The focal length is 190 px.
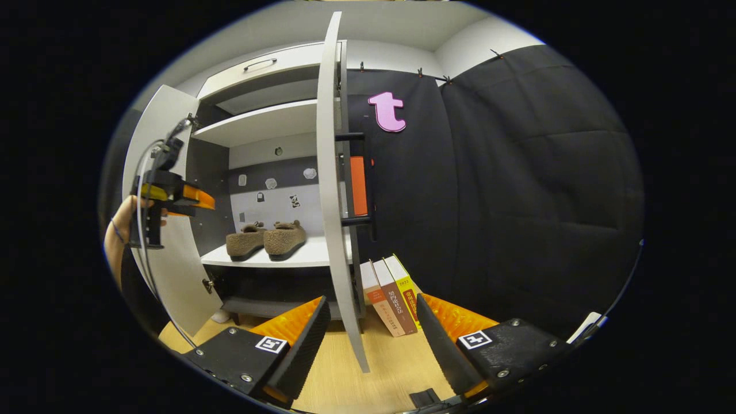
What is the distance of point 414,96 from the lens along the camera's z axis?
848 mm

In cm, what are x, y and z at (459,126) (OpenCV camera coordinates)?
(51.1, -54.1, 84.1)

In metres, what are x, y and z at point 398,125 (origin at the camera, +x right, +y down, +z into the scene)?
(0.151, -0.505, 0.849)

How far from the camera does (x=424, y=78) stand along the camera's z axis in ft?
2.772

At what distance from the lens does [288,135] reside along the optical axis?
2.106 ft

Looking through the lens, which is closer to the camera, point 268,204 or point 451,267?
point 268,204

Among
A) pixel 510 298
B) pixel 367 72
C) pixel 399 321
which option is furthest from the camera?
pixel 367 72

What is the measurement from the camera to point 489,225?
77.5cm

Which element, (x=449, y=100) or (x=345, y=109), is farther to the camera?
(x=449, y=100)

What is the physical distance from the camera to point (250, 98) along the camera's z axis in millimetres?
455

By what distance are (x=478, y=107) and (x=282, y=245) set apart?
113.0 centimetres

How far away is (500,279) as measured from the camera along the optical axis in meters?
0.702

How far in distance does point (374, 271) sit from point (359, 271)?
0.098m

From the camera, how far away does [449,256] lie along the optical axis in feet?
3.110

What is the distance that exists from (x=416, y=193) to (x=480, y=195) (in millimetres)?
344

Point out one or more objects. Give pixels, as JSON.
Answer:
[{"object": "floor", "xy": [391, 368]}]

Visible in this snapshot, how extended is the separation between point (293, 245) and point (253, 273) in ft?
1.414

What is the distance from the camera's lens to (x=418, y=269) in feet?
3.066
